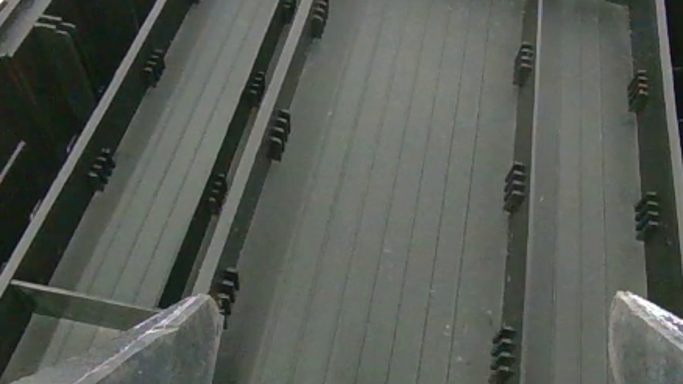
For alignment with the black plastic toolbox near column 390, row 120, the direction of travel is left.
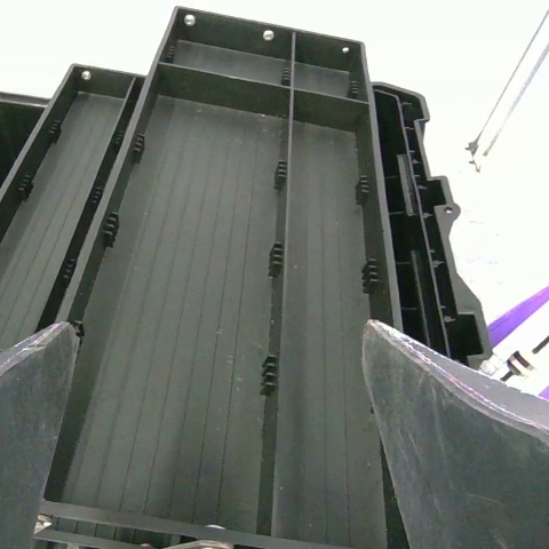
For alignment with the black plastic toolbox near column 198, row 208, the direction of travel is left.
